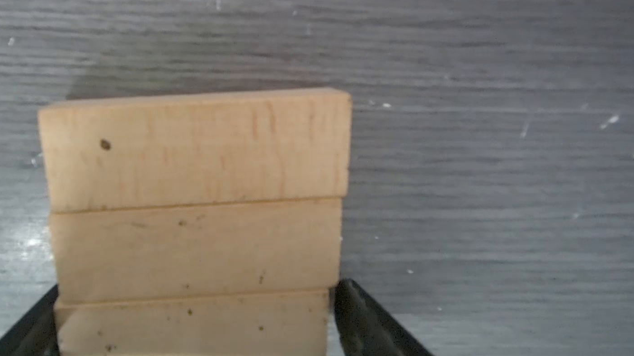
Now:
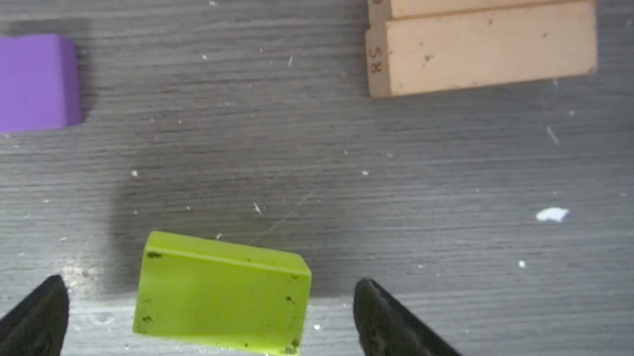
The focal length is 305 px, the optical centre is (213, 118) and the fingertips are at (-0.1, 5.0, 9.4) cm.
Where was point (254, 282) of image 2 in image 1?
out of view
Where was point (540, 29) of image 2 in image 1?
[256, 321]
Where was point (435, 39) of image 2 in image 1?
[118, 328]
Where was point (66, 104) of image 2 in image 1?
out of view
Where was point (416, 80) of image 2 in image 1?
out of view
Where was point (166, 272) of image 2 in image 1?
out of view
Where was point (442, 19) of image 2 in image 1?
[127, 307]
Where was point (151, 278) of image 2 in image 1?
out of view
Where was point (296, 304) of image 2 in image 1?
out of view
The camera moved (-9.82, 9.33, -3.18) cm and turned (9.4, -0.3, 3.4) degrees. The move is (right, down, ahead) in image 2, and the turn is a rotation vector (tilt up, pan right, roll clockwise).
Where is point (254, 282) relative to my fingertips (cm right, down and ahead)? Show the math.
In image 1: out of view, so can't triangulate
Estimated depth: about 10.6 cm
Right of the camera: about 1.4 cm
Down from the camera: about 5.4 cm
Offset = (right, down, depth) - fingertips = (1.4, 5.4, 10.6) - (-0.1, 5.0, 9.4) = (1.5, 0.4, 1.2) cm
Between the fingers? maybe
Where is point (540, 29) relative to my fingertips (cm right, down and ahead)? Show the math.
In image 1: (256, 321)
Lens distortion: small
Without the rotation = (256, 321) rotated by (-9.4, 0.3, -3.4) degrees = (279, 400)
Disparity in y = 400 - 29 = 371 px
Pixels from centre = 400 - 118 = 282 px
Depth = (focal length * move down - pixels from centre * move ahead) / disparity = (305 * 9.33 - 282 * (-3.18)) / 371 = (2845.65 - (-896.76)) / 371 = 3742.41 / 371 = 10.1 cm
Right of the camera: about 10.9 cm
Down from the camera: about -2.8 cm
Offset = (right, down, depth) - fingertips = (10.9, -2.8, 10.1) - (-0.1, 5.0, 9.4) = (11.0, -7.8, 0.7) cm
Between the fingers? no
